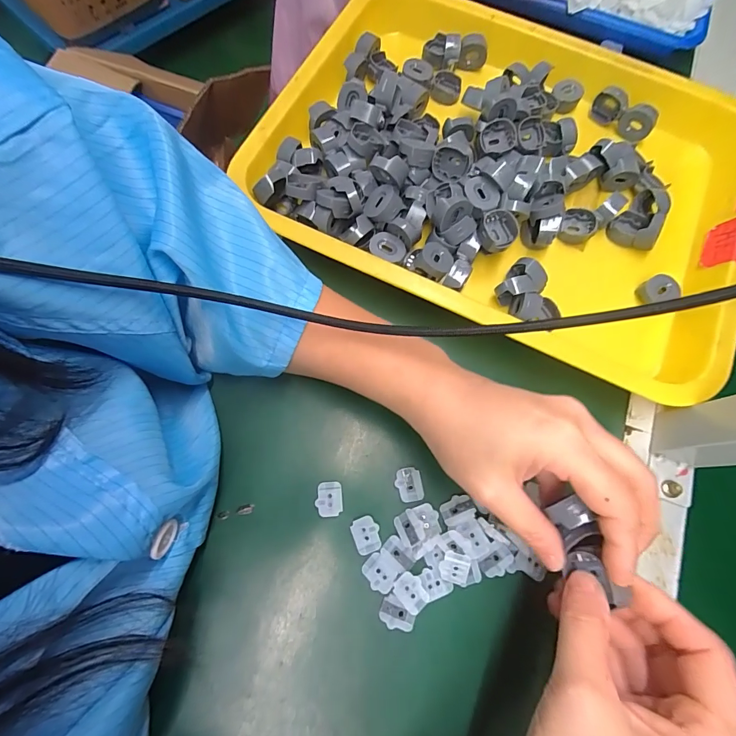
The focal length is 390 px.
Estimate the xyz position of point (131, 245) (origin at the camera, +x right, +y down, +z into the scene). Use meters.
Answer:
(-0.116, -0.060, 0.186)

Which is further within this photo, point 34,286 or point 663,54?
point 663,54

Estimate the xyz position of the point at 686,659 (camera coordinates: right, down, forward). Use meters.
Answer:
(0.132, 0.121, 0.167)

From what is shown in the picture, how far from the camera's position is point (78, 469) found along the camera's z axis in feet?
0.584

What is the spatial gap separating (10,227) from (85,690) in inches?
7.68

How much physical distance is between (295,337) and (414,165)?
0.566 ft

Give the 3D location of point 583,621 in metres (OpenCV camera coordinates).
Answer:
(0.096, 0.113, 0.177)

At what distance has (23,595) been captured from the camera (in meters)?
0.150

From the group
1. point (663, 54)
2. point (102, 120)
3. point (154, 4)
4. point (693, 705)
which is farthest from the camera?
point (154, 4)

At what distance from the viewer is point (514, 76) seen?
14.08 inches

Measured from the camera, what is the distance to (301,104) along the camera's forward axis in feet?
1.050

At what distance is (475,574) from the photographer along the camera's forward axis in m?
0.249

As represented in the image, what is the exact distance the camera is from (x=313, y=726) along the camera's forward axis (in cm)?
22.4

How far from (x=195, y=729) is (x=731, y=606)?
38.6 cm

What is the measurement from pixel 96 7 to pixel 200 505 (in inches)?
62.13

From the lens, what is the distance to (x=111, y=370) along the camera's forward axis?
21.5 centimetres

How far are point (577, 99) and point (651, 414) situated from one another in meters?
0.292

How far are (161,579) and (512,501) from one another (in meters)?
0.189

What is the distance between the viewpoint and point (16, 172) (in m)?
0.155

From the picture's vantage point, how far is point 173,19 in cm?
128.4

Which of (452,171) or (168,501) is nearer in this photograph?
(168,501)

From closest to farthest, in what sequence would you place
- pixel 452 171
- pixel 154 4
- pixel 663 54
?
pixel 452 171 → pixel 663 54 → pixel 154 4
